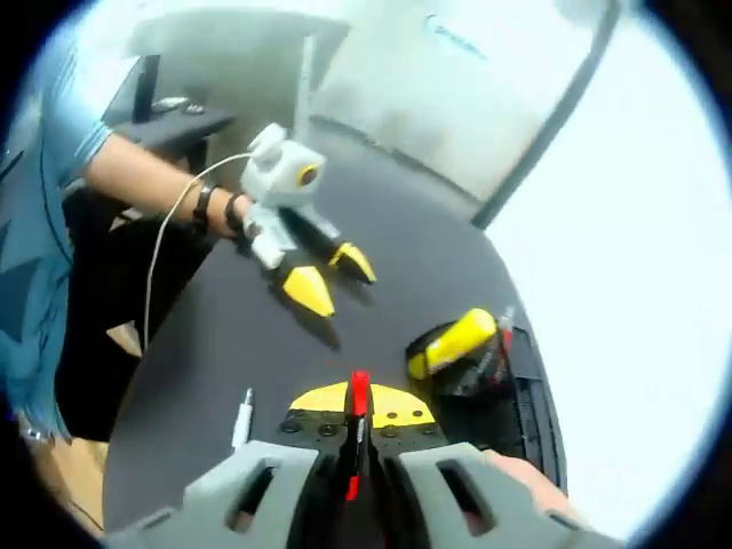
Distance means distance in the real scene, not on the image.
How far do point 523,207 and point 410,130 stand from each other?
0.459 metres

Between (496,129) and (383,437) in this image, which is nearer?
(383,437)

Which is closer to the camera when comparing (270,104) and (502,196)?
(270,104)

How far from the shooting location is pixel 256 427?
0.518ft

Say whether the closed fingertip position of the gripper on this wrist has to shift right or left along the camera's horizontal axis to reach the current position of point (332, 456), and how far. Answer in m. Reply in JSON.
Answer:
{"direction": "left", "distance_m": 0.020}

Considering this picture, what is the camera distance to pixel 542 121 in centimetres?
54.8

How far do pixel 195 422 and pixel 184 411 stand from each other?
0.013 meters

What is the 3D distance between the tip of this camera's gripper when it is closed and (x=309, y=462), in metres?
0.084

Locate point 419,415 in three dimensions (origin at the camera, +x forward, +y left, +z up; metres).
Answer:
(0.076, -0.020, -0.052)

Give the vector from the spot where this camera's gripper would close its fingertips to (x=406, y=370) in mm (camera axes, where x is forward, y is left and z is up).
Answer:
(142, -40, -60)

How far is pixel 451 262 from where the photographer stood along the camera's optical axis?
51.6cm

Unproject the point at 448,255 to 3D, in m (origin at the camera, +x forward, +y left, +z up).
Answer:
(0.533, -0.196, 0.040)

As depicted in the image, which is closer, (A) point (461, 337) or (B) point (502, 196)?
(A) point (461, 337)

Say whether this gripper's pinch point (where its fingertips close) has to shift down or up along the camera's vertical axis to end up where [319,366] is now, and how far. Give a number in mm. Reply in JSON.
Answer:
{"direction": "down", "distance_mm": 38}

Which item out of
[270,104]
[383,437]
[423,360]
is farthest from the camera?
[270,104]

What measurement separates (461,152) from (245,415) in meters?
0.871

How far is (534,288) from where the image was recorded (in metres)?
0.551

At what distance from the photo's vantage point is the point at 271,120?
0.681 meters

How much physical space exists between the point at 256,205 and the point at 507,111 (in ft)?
2.706

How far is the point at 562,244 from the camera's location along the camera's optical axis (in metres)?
0.488

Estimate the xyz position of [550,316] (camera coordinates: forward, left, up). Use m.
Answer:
(0.470, -0.472, -0.109)

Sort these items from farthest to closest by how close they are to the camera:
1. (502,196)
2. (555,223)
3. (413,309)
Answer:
1. (502,196)
2. (555,223)
3. (413,309)

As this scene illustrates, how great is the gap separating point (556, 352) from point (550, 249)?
285 millimetres

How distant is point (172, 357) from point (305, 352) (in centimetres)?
13.5

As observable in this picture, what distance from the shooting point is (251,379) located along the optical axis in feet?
0.608

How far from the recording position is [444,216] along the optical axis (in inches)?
28.16

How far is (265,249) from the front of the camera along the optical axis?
0.662 feet
